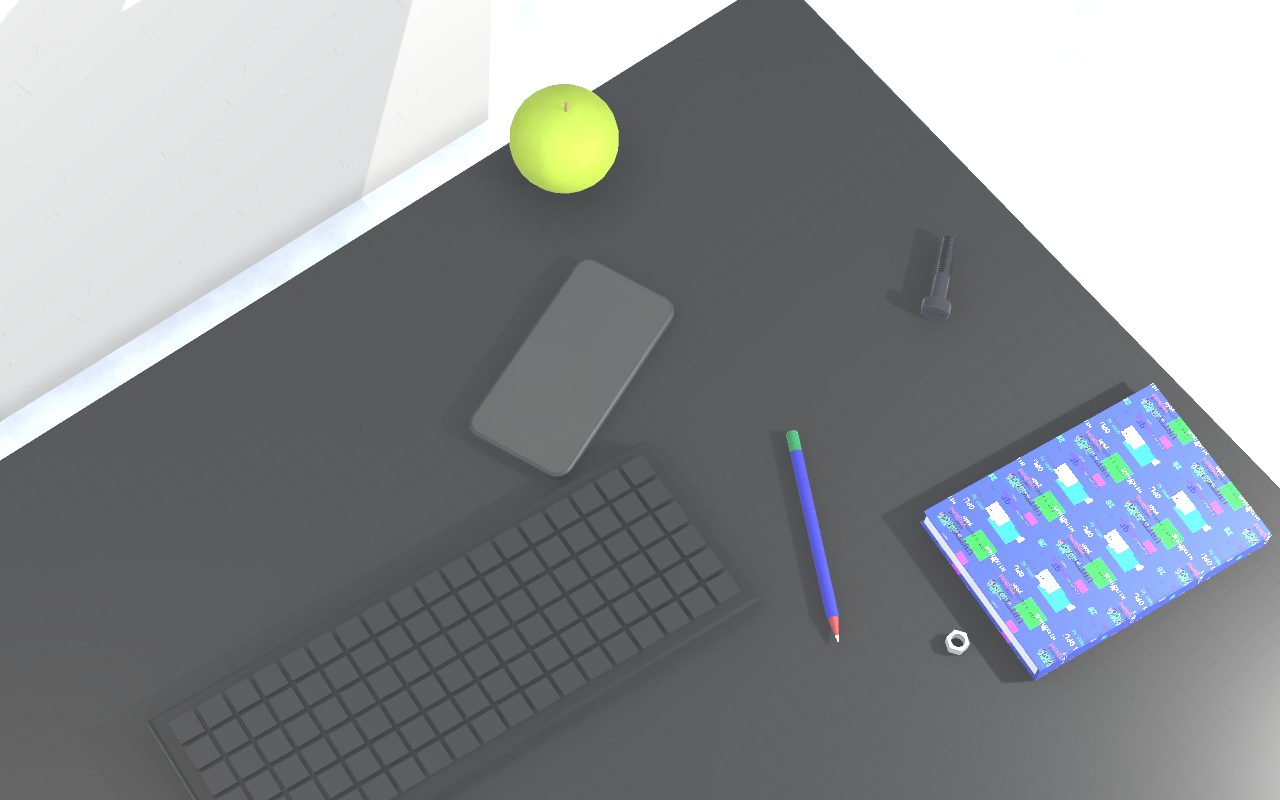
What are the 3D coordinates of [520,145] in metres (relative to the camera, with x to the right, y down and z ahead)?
(-0.078, -0.167, 1.803)

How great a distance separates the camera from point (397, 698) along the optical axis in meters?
1.649

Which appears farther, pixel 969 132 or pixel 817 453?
pixel 969 132

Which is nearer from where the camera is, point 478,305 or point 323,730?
point 323,730

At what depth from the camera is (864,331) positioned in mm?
1809

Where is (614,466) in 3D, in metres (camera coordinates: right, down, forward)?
(-0.016, 0.042, 1.735)

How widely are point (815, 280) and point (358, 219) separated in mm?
801

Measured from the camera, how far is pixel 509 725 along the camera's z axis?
1.648 meters

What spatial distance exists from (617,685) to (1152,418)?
0.395 meters

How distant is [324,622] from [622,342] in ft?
0.898

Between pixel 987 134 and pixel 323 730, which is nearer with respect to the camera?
pixel 323 730

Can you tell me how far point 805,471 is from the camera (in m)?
1.751

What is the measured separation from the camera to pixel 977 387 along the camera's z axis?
179.5cm

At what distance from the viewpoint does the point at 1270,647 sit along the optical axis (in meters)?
1.721

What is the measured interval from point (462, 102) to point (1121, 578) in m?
1.010

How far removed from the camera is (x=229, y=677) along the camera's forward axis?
165.2cm

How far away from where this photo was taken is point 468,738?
1.640m
